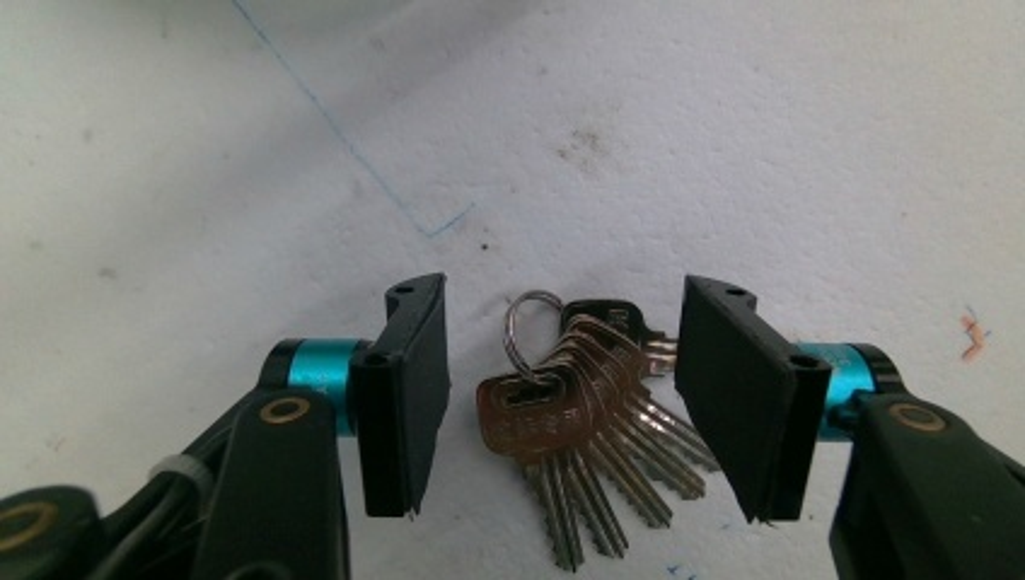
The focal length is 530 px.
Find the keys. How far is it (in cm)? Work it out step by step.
Position in the image: (581, 424)
Opposite edges: (522, 295), (660, 525)
Size in pixels = sqrt((660 - 522)^2 + (525 - 295)^2) = 268 px
Actual size ≈ 6.3 cm
Distance = focal length * actual size / size in pixels = 530 * 6.3 / 268 = 12.5 cm
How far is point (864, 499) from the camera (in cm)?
6.2
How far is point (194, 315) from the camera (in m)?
0.116
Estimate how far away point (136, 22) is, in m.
0.114
